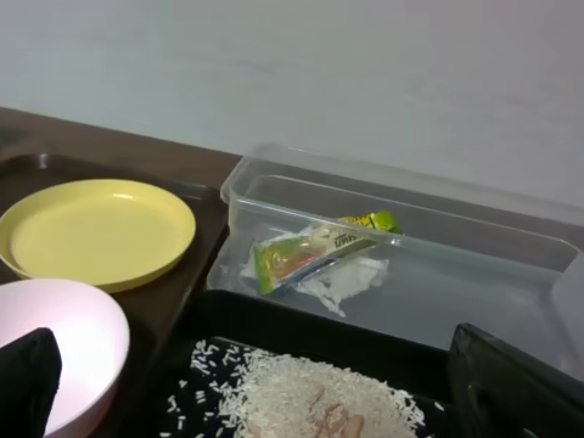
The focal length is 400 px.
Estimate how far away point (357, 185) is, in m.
0.386
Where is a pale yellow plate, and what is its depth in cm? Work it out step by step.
Location: (96, 231)
Opposite edges: (3, 216), (186, 247)
Size in pixels = sqrt((186 - 3)^2 + (247 - 216)^2) = 186 px
True size ≈ 18.2 cm
Distance = focal length * true size / size in pixels = 400 * 18.2 / 186 = 39.1 cm
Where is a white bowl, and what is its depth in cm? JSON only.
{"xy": [63, 305], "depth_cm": 27.0}
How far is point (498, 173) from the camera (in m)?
0.539
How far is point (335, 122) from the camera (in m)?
0.563
